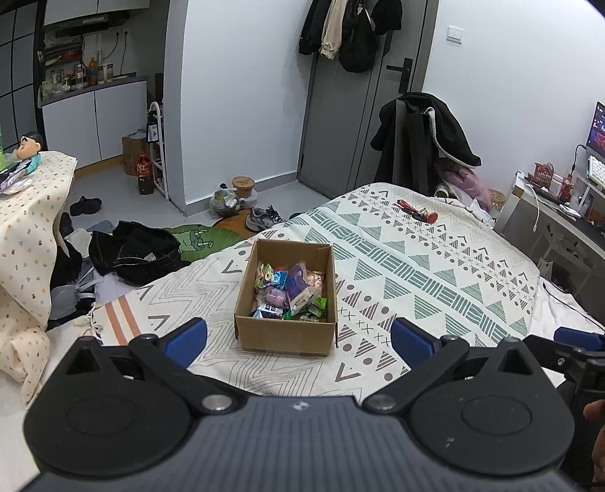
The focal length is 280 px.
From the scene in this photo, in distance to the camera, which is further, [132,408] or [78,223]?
[78,223]

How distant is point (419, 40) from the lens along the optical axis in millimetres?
1057

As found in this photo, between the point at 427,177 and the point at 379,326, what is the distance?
0.75 meters

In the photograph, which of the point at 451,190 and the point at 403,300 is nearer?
the point at 403,300

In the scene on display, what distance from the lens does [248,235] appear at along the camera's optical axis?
4.748 ft

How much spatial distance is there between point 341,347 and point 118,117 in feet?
8.16

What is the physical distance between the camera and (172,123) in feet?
4.18

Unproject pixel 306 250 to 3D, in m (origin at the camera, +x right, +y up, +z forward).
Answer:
(0.014, 0.004, 0.561)

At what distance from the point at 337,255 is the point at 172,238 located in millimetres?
848

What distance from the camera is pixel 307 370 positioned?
42.5 centimetres

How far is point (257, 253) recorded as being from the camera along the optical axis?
56.1cm

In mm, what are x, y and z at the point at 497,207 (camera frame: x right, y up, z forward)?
(940, 216, 1085)

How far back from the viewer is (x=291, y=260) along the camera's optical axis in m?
0.57

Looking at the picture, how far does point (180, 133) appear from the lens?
4.142ft

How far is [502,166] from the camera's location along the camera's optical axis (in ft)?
3.46

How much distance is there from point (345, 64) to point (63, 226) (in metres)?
1.88

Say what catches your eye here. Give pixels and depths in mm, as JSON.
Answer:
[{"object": "matt brown cardboard box", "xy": [287, 333], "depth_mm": 411}, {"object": "printed woven cloth bedspread", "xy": [435, 273], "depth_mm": 659}]
